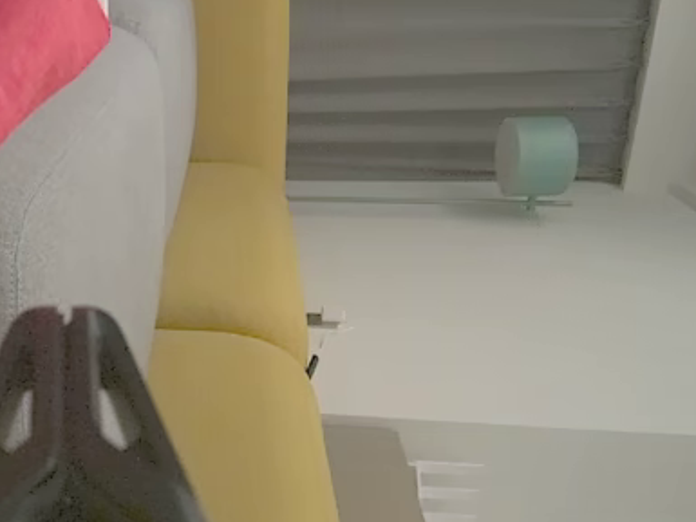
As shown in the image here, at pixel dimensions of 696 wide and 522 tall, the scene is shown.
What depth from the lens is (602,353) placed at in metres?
2.599

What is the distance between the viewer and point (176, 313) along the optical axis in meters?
1.831

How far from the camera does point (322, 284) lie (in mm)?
2884

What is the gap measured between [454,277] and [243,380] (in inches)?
57.67

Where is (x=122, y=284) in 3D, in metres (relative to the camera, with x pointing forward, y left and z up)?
(0.981, 0.248, -0.027)

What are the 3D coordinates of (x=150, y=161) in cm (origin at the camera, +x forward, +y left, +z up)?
(129.1, 28.2, 14.8)

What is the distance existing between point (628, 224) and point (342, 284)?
1.260 metres

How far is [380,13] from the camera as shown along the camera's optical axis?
3.713 m

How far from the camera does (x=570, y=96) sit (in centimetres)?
397.0

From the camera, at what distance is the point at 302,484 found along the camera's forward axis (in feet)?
4.575

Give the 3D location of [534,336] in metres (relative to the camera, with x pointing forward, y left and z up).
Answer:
(2.645, -0.473, -0.205)

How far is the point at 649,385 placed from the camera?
8.033ft

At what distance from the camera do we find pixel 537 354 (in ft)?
8.399

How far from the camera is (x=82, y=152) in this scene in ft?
2.766
